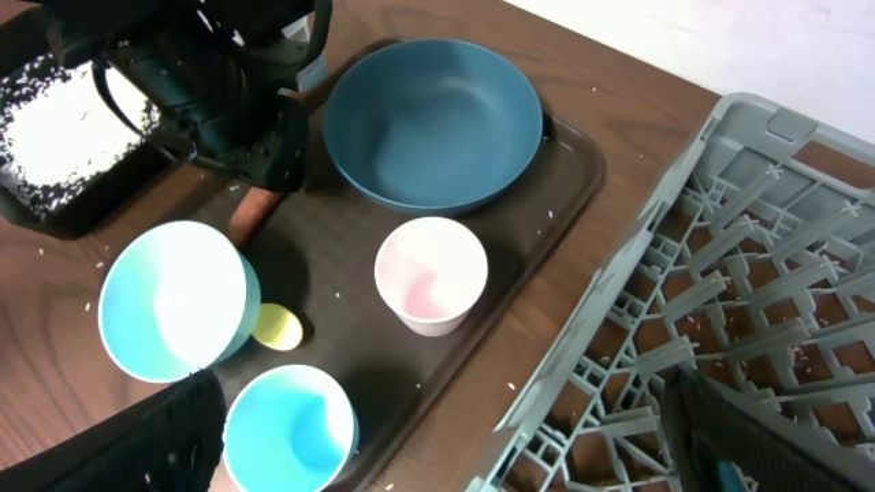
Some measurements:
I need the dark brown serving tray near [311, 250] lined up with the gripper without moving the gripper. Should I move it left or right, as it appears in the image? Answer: right
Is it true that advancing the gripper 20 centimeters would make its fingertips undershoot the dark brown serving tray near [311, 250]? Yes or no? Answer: yes
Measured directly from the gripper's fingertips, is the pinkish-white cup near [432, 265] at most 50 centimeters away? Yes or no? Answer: yes
